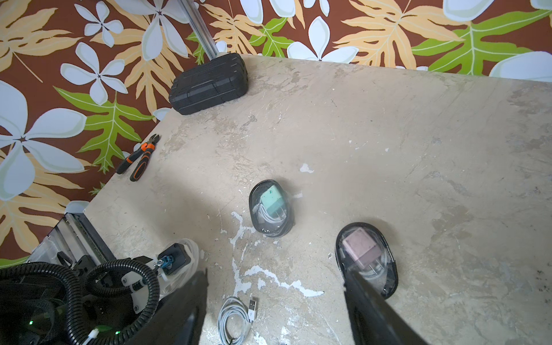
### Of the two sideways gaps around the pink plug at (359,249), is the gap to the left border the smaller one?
No.

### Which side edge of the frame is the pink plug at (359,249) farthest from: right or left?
Left.

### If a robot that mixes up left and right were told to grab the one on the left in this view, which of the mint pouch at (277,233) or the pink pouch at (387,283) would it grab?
The pink pouch.

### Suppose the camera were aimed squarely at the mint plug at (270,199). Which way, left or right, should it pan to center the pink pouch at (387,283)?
Right.

